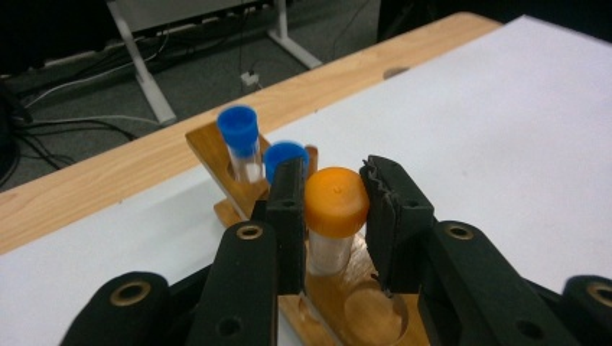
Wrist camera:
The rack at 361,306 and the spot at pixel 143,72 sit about 157.5 cm from each other.
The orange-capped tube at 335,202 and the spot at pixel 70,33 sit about 204.9 cm from each other.
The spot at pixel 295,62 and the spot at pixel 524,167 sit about 146.1 cm from each other.
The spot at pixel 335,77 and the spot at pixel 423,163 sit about 19.1 cm from each other.
